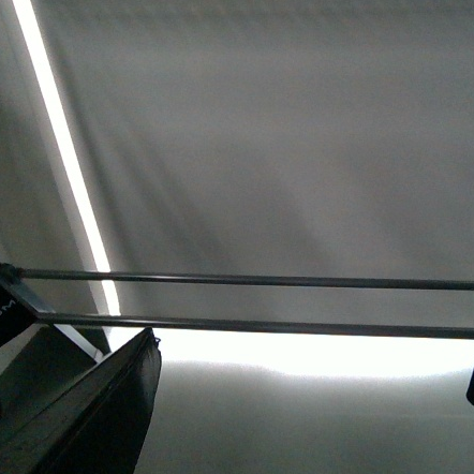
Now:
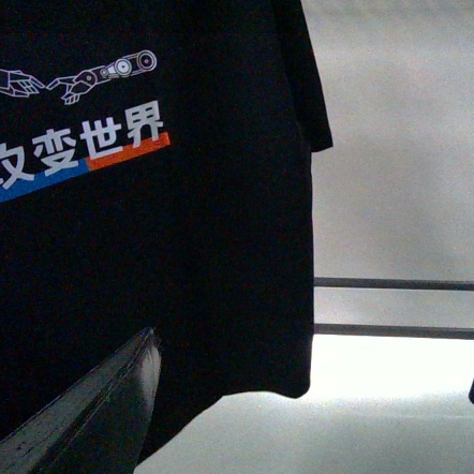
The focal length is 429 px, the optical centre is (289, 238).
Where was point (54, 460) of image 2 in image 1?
on the gripper
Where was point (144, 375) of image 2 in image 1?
on the gripper
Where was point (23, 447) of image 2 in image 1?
on the gripper
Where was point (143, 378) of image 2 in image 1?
on the gripper
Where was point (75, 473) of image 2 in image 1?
on the gripper
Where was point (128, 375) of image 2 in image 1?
on the gripper
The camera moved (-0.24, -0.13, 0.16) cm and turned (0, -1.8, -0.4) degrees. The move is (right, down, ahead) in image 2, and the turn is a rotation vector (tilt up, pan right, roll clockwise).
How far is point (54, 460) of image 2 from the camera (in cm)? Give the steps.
Match in image 1: it moves with the camera, so can't triangulate
Depth by eye ≈ 6.4 cm
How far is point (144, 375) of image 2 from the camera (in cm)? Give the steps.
Match in image 1: it moves with the camera, so can't triangulate
Depth by eye ≈ 9.0 cm
